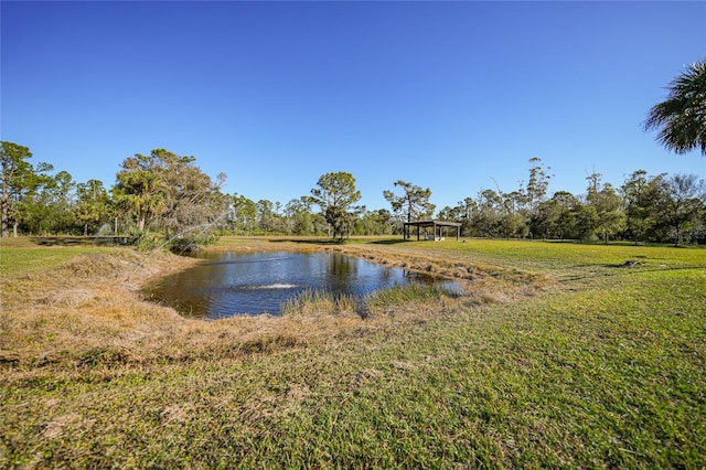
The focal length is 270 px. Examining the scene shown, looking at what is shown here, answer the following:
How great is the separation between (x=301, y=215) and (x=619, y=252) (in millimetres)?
57785

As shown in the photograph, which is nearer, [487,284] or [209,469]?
[209,469]

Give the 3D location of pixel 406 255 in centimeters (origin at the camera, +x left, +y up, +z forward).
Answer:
(-520, -199, 2595)

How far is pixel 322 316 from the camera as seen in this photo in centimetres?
761

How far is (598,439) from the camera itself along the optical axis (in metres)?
2.47

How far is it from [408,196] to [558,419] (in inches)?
1986

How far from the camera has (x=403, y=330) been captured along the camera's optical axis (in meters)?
5.91

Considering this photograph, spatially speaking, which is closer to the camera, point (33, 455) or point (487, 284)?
point (33, 455)

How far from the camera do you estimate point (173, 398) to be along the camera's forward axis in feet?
10.5

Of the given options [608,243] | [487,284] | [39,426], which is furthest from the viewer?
[608,243]

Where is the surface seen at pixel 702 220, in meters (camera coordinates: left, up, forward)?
(-39.05, 1.67, 29.84)

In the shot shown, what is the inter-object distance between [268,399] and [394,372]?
5.70 ft

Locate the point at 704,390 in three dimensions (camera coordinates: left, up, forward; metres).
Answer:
(-4.11, -1.81, 3.12)

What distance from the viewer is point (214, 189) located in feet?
109

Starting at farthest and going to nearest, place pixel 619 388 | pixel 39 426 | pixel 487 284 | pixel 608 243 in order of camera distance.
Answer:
1. pixel 608 243
2. pixel 487 284
3. pixel 619 388
4. pixel 39 426

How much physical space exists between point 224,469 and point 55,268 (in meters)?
14.2

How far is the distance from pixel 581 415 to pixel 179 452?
12.9 feet

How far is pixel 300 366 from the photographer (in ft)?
13.5

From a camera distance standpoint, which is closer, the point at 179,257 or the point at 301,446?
the point at 301,446

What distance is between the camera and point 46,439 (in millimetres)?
2449

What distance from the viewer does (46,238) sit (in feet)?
95.6

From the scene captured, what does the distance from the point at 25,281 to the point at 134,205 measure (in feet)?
57.4

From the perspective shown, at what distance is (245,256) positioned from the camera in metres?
28.2
